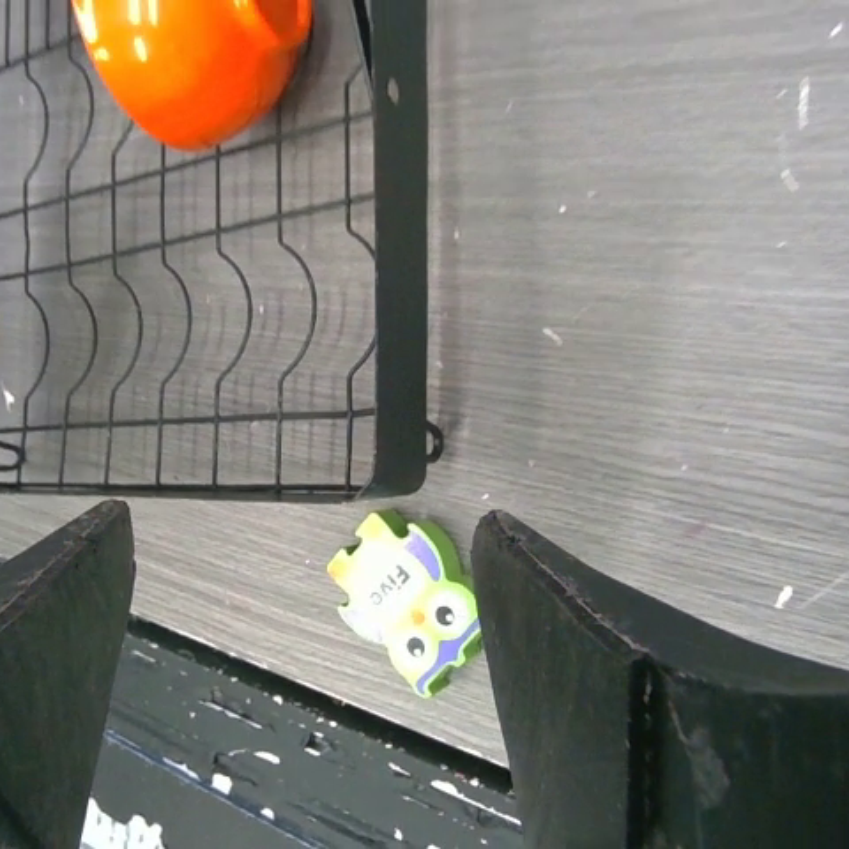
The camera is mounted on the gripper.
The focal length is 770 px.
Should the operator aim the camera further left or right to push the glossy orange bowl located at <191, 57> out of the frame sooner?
Right.
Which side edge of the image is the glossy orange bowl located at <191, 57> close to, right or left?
Left.
